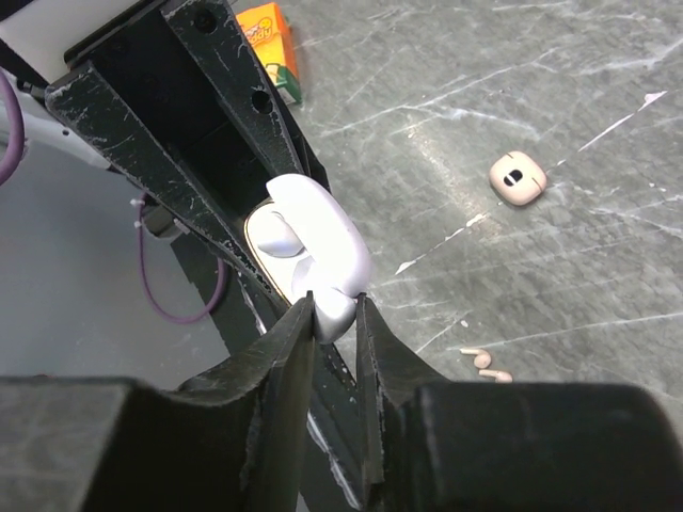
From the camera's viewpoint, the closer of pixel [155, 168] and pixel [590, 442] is pixel [590, 442].
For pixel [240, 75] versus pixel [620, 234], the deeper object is pixel [620, 234].
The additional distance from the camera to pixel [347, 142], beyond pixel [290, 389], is 40.7 cm.
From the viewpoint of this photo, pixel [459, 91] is 47.9 cm away.
